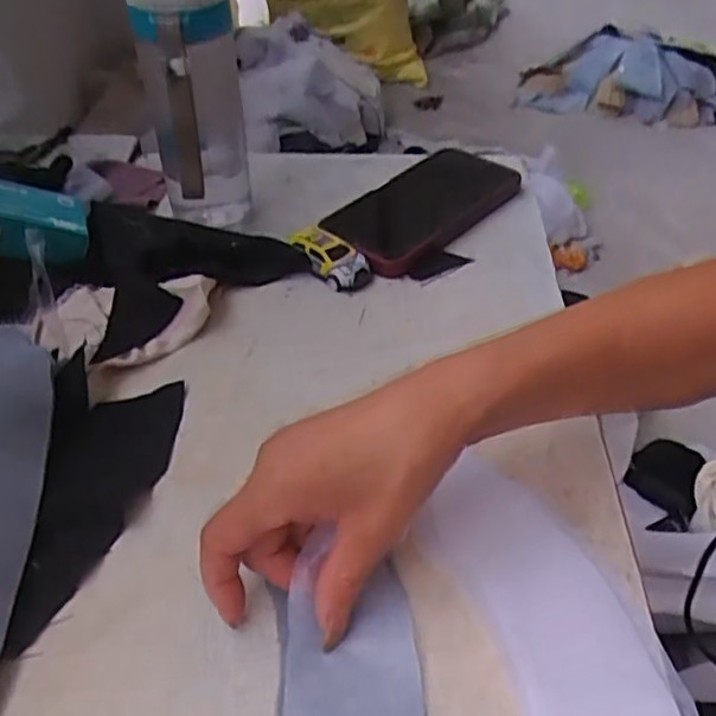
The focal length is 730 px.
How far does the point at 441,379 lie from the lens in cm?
30.9

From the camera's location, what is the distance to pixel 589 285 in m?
1.233

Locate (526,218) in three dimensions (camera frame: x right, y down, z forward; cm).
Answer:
(13.0, -10.7, 56.2)

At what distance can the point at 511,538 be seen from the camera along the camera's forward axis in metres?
0.349

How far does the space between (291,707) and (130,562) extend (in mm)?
107

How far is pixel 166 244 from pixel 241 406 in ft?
0.459

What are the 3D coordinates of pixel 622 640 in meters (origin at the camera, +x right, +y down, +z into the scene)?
(0.114, 0.122, 0.316)

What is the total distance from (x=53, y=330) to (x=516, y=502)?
29.1cm

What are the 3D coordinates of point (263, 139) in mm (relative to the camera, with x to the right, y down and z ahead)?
(-168, -391, 1305)

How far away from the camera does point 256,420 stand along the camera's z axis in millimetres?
414

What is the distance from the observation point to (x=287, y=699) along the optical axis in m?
0.292

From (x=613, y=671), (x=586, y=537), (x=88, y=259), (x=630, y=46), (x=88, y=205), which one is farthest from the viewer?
(x=630, y=46)

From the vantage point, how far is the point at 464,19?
203.2cm

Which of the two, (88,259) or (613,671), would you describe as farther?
(88,259)

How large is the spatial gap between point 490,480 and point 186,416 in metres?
0.171

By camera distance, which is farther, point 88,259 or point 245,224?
point 245,224

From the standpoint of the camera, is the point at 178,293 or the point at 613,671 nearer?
the point at 613,671

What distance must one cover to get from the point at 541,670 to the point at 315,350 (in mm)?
228

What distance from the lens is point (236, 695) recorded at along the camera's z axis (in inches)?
11.84

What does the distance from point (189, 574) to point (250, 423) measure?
0.326 ft

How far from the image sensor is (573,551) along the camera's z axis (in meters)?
0.346

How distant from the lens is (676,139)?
4.926 feet

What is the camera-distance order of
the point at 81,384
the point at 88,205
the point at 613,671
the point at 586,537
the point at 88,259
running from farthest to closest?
1. the point at 88,205
2. the point at 88,259
3. the point at 81,384
4. the point at 586,537
5. the point at 613,671
